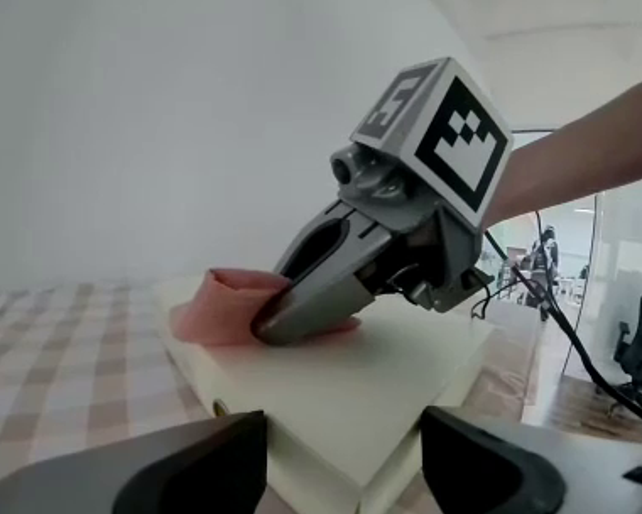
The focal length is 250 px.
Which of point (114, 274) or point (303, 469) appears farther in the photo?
point (114, 274)

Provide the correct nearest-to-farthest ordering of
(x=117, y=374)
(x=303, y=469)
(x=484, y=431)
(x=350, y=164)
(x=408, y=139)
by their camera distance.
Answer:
1. (x=484, y=431)
2. (x=303, y=469)
3. (x=408, y=139)
4. (x=350, y=164)
5. (x=117, y=374)

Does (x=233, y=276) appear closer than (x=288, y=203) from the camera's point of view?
Yes

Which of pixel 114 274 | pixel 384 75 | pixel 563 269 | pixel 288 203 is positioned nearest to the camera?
pixel 114 274

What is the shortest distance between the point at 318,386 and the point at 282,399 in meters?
0.018

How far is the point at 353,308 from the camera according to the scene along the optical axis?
151 millimetres

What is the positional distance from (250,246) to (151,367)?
1.646 feet

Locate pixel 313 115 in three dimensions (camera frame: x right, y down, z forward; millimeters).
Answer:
(-29, -442, 756)

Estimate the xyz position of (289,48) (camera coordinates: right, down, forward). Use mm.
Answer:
(-104, -624, 660)

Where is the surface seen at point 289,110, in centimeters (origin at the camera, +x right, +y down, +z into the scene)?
(-9.6, -42.8, 70.4)

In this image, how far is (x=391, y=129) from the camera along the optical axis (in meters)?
0.110

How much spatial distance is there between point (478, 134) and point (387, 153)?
0.164 feet

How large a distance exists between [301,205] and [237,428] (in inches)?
29.39

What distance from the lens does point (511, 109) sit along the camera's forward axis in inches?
78.33

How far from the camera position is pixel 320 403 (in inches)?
3.85

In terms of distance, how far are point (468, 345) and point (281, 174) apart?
686 millimetres

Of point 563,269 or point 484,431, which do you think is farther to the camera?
point 563,269

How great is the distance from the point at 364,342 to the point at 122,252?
1.951 ft

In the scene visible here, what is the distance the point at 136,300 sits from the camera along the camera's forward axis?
412mm

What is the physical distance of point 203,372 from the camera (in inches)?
5.30

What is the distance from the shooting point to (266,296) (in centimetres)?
15.1

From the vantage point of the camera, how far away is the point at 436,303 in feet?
0.548

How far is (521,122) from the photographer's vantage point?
2077 mm
